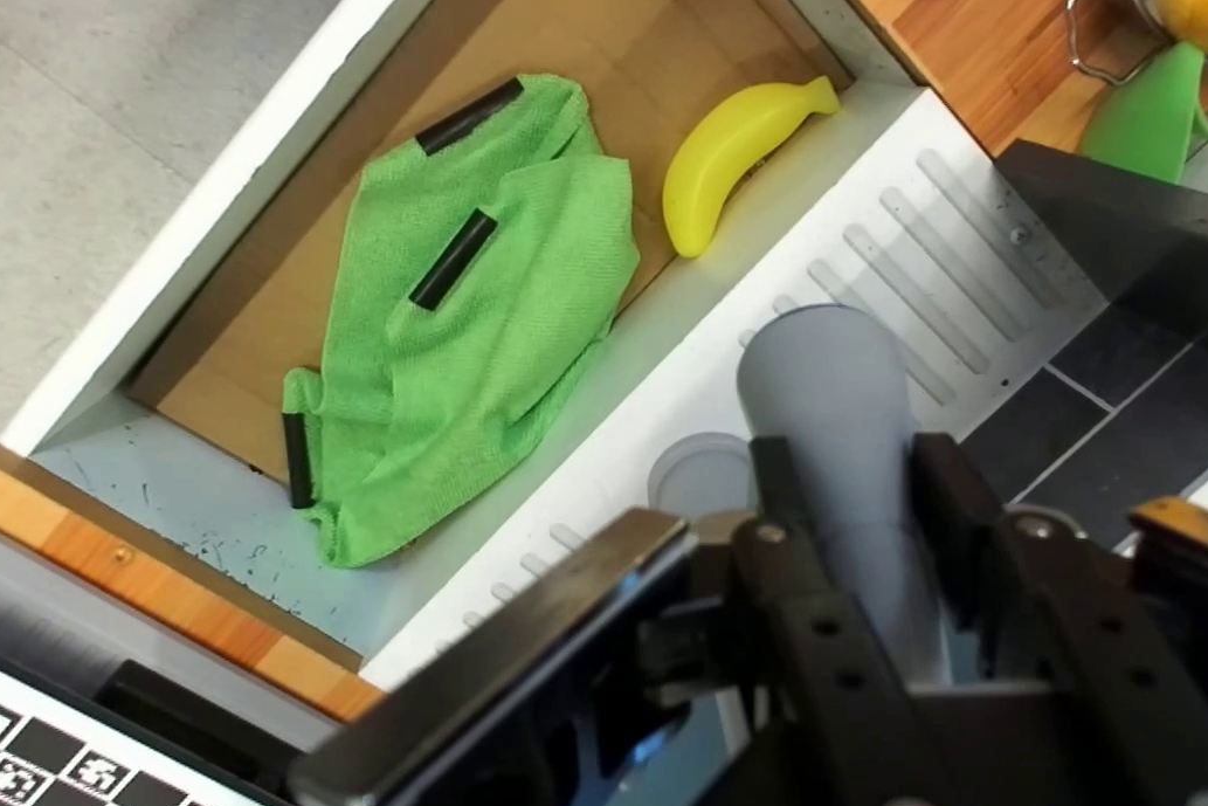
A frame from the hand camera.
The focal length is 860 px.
[INFO] length (the green towel @ [429, 405]) (cm): 22.8
[INFO] true width of the green towel @ [429, 405] (cm): 11.4
[INFO] viewer distance to the yellow banana @ [746, 128] (cm): 37.0
[INFO] sensor-to-green towel @ [429, 405] distance (cm): 37.7
[INFO] Distance (the green towel @ [429, 405], the yellow banana @ [746, 128]) (cm): 18.3
